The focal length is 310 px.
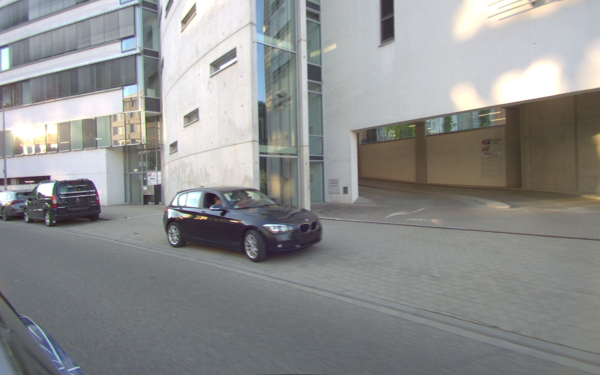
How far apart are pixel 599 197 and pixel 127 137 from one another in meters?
24.9

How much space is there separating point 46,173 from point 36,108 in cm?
509

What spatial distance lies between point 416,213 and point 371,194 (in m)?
5.62

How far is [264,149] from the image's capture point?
1157cm

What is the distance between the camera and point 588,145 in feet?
41.8

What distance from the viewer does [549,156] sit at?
1472 centimetres

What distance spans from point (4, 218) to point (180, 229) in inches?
536

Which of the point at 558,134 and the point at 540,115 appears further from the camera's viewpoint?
the point at 540,115

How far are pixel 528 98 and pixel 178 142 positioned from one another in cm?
1492

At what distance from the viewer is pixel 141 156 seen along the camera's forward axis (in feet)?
82.2

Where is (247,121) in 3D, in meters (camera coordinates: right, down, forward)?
(-1.70, -2.22, 10.96)

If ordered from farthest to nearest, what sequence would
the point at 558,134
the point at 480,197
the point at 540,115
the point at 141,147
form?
the point at 141,147, the point at 540,115, the point at 558,134, the point at 480,197

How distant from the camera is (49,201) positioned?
12.3 m

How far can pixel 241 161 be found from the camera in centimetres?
1128

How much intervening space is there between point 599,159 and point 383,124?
8373 mm

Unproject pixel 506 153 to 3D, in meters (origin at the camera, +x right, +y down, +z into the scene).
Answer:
(12.46, -1.91, 18.42)

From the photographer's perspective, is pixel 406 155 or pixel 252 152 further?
pixel 406 155

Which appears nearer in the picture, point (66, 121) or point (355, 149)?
point (355, 149)

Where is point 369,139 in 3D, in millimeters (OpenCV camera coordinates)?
(6095, -3697, 25501)

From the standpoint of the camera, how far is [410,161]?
74.6 feet

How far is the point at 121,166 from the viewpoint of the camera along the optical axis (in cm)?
2322

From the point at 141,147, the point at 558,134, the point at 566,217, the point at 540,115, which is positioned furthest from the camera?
the point at 141,147

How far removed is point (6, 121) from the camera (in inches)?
1020
